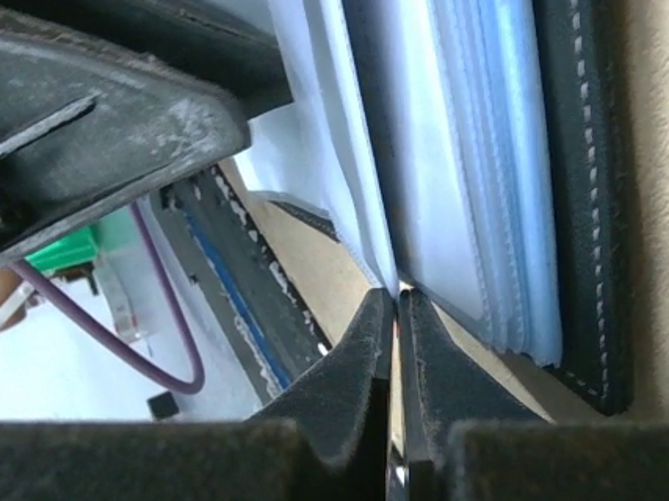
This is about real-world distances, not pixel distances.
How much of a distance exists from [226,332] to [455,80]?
278mm

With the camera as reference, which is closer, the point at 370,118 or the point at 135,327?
the point at 370,118

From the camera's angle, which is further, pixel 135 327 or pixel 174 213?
pixel 135 327

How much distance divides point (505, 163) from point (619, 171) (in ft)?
0.056

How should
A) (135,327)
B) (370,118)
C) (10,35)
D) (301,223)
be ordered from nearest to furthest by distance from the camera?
1. (370,118)
2. (10,35)
3. (301,223)
4. (135,327)

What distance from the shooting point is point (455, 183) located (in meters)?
0.106

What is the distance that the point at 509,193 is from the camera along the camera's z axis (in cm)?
10.1

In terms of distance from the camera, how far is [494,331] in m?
0.115

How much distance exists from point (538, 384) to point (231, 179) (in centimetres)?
17.8

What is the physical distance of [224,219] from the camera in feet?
0.987

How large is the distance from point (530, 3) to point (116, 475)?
75 millimetres

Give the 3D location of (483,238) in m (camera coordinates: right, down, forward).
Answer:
(0.024, -0.002, 0.107)

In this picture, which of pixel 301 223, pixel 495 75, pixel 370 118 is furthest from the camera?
pixel 301 223

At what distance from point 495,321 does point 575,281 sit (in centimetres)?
1.8

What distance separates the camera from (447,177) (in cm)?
10.8

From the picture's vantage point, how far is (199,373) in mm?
410

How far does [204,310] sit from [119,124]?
25.3 cm

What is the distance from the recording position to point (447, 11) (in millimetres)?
90

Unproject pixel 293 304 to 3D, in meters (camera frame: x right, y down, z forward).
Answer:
(-0.014, 0.020, 0.257)

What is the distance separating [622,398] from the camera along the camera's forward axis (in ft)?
0.340

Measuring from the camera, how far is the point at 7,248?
175mm

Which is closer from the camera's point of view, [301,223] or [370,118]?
[370,118]

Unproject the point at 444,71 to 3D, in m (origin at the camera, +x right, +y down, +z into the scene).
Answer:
(0.016, -0.026, 0.096)
